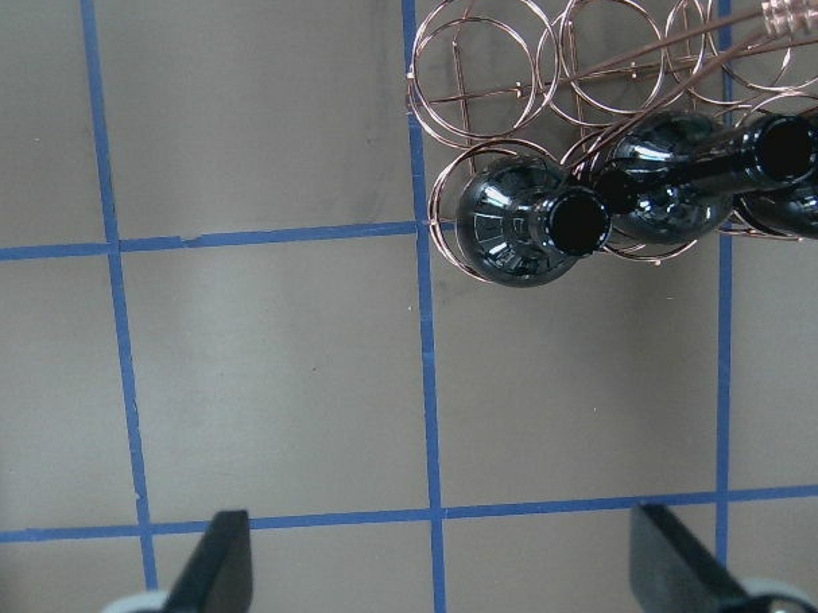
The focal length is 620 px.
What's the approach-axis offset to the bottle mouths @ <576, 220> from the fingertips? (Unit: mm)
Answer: Looks like 83 mm.
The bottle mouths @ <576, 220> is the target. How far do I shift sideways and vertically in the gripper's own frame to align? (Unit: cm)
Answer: It's 5.8 cm right and 7.8 cm up in the gripper's frame.
